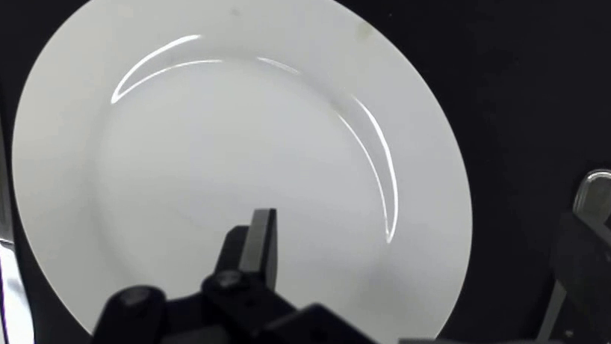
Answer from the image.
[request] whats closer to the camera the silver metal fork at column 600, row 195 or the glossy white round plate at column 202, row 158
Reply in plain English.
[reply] The closer one is the silver metal fork.
